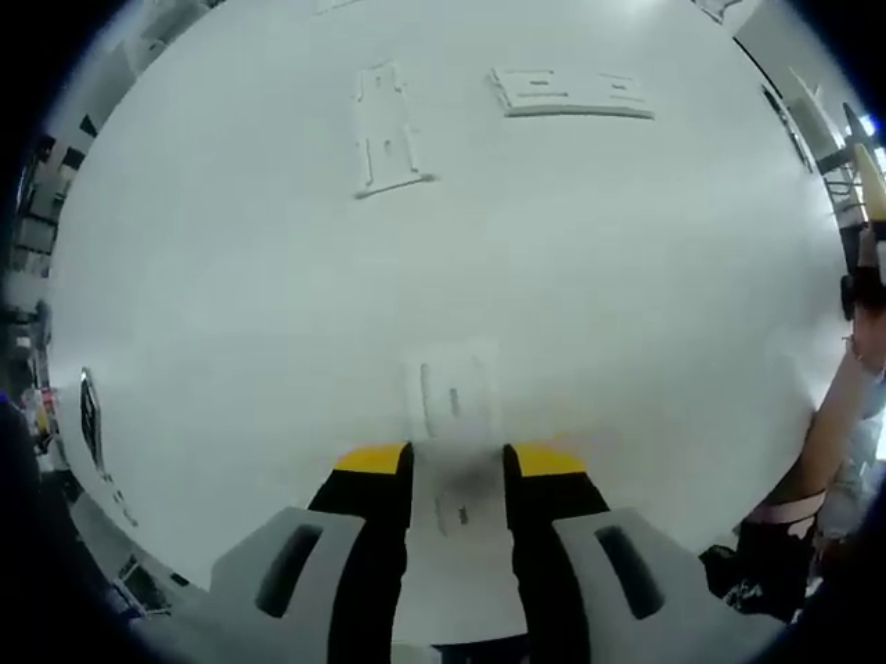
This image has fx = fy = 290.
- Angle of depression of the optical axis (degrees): 86 degrees
